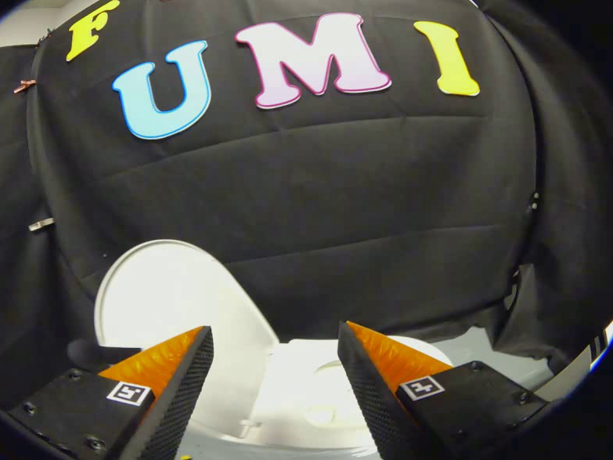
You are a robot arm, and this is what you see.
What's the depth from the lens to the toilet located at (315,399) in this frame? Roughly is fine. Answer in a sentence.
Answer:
The camera is 19 inches from the toilet located at (315,399).
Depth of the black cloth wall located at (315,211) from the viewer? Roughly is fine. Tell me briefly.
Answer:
Roughly 28 inches from the viewpoint.
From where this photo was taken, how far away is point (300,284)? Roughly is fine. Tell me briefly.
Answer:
Roughly 32 inches.
